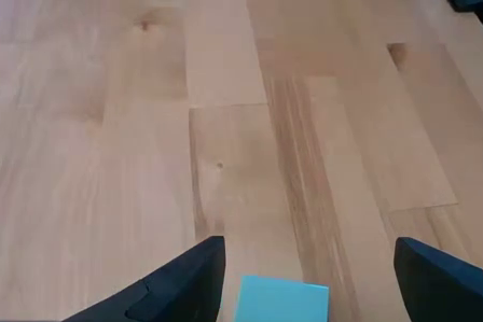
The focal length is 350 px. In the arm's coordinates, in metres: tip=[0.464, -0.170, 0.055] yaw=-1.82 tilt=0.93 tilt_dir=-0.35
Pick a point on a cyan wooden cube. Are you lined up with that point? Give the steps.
Cyan wooden cube: pixel (277, 317)
Where the gripper would land if it went straight down: (292, 294)
Error right in the image ~ -0.006 m
Error up in the image ~ -0.009 m
Image right, in the arm's axes = (cos(yaw), sin(yaw)) = (cos(-1.82), sin(-1.82)) = (-0.247, -0.969)
Image up, in the arm's axes = (-sin(yaw), cos(yaw)) = (0.969, -0.247)
Move = error right * image right + error up * image up = -0.006 * (-0.247, -0.969) + (-0.009) * (0.969, -0.247) = (-0.007, 0.008) m
New position = tip + move = (0.464, -0.170) + (-0.007, 0.008) = (0.457, -0.162) m
Distance to move = sqrt((-0.007)**2 + 0.008**2) = 0.011 m
Lined up (within 0.02 m)? 0.011 < 0.02, so yes
